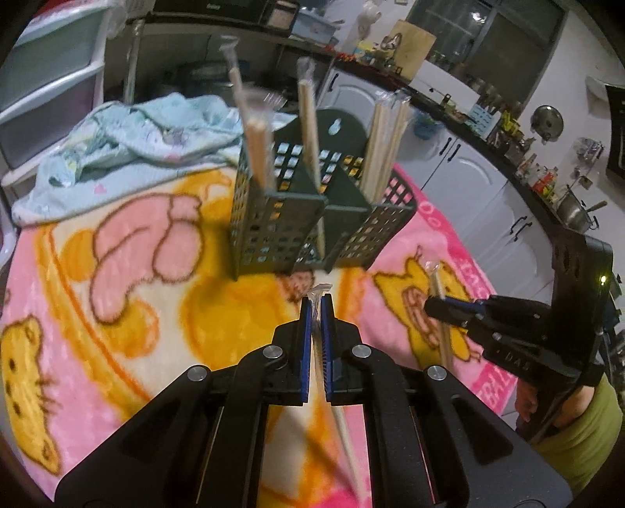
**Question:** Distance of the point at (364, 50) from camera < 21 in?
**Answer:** no

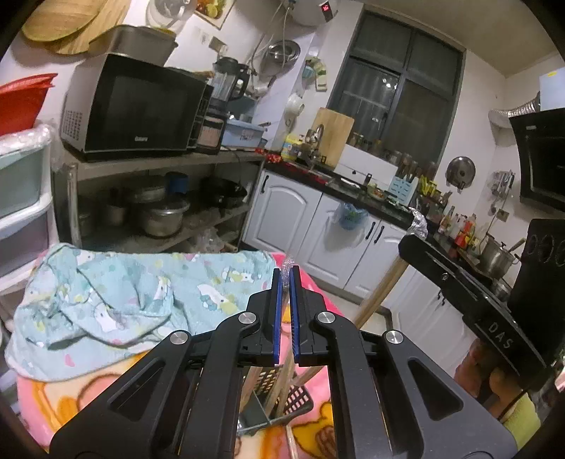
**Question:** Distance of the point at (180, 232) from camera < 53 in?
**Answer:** yes

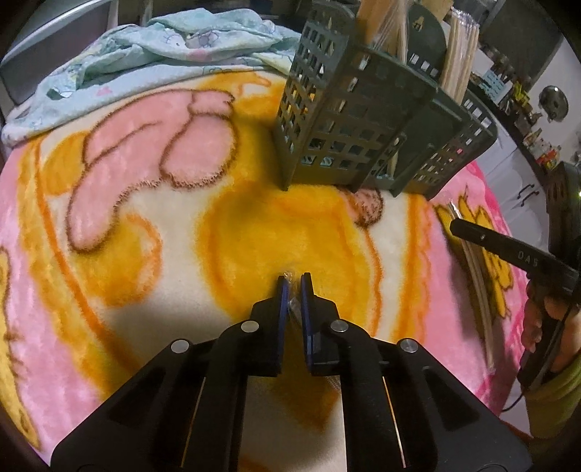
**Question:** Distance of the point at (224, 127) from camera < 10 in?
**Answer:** yes

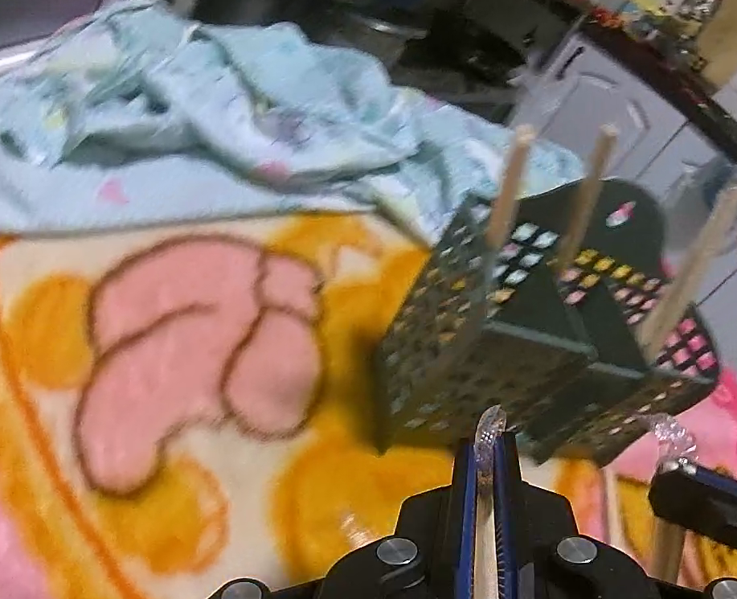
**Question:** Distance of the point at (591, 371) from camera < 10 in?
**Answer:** yes

